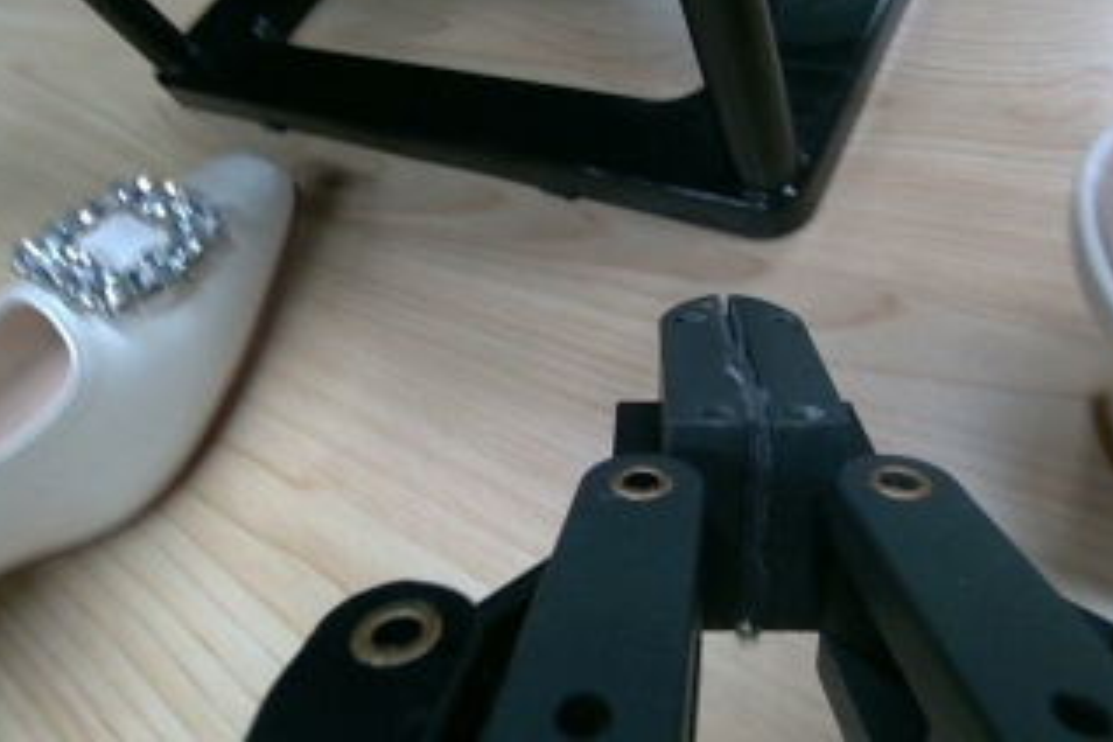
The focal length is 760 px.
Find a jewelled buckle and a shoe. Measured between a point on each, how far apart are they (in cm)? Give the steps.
Jewelled buckle: pixel (120, 250), depth ≈ 19.5 cm
Shoe: pixel (78, 372), depth ≈ 17.7 cm
Gap in the image plane ≈ 3.1 cm
Depth gap = 19.5 - 17.7 = 1.8 cm
Total distance = √(gap in the image plane² + depth gap²) = √(3.1² + 1.8²) = 3.6 cm
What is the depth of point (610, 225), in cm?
20.7
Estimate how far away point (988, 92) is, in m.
0.192
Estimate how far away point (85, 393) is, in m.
0.177
